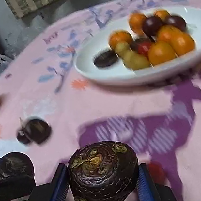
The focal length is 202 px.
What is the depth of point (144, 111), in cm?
23.3
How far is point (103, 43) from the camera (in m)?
0.40
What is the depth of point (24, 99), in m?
0.40
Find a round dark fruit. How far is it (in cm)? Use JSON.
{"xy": [102, 180], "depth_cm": 10.4}
